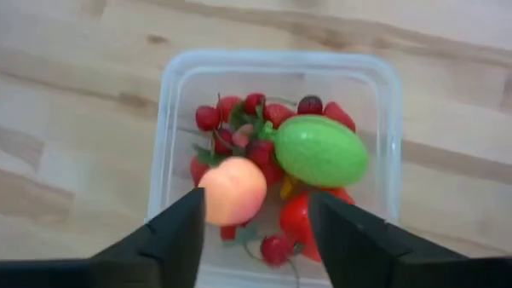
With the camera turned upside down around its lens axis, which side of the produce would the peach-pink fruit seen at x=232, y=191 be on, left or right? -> right
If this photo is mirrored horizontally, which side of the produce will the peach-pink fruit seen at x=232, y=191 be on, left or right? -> right
